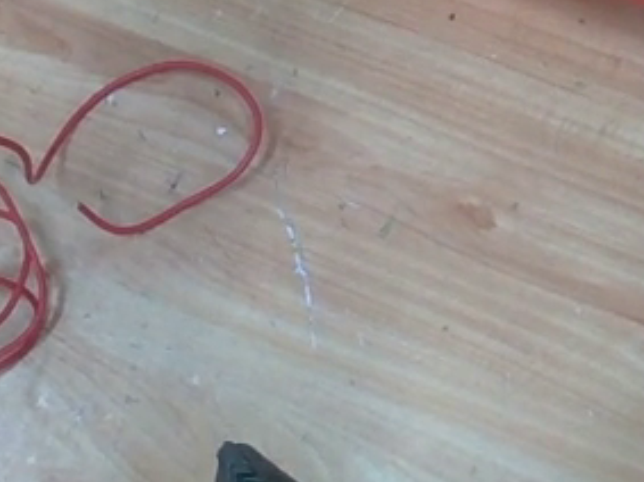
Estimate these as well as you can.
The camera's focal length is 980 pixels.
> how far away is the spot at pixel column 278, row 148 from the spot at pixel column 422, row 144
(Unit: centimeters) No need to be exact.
Roughly 3 cm in a straight line.
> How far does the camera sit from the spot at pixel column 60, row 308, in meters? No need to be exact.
0.24 m or so.
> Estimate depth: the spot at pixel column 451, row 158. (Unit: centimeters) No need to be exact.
About 25 cm.
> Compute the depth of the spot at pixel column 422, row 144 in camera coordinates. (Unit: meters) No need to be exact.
The camera is 0.25 m from the spot at pixel column 422, row 144.
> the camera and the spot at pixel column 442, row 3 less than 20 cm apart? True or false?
False
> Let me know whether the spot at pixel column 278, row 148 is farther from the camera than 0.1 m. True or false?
True
